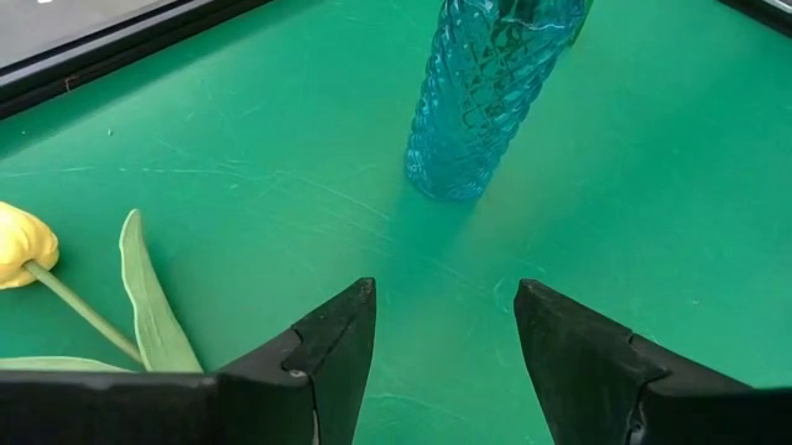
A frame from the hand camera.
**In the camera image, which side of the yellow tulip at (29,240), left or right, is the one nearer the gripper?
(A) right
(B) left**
A

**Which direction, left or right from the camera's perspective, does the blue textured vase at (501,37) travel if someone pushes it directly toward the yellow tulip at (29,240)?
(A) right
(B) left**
B

